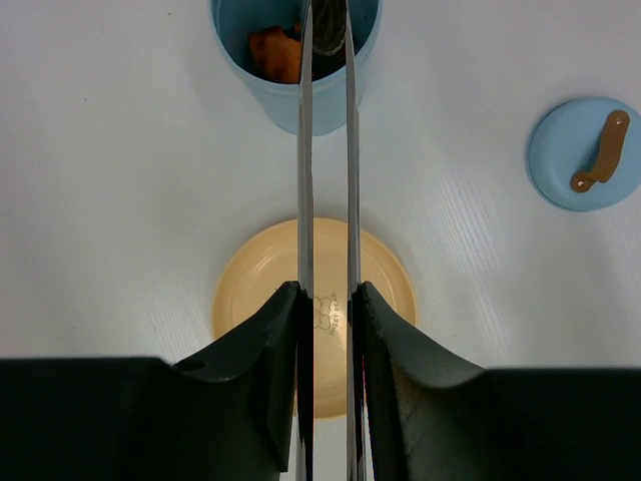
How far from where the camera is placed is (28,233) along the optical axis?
1.325 ft

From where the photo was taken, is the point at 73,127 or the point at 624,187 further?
the point at 73,127

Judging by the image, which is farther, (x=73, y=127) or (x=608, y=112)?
(x=73, y=127)

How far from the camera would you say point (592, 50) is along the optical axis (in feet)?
1.223

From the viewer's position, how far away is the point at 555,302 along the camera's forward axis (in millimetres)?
393

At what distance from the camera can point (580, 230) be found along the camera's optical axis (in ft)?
1.268

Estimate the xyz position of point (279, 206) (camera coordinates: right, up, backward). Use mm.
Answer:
(-46, 34, -394)

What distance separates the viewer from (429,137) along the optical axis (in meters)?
0.384

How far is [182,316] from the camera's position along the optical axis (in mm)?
405

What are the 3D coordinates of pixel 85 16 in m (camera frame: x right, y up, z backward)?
(-0.239, 0.224, -0.385)

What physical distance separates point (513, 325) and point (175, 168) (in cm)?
37.8

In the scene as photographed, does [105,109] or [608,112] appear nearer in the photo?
[608,112]

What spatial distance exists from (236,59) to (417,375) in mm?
269

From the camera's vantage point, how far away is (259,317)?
0.107m

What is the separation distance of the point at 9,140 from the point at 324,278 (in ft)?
1.155

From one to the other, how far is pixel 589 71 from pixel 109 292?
1.734 ft

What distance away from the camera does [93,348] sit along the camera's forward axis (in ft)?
1.348

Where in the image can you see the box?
(265, 100)
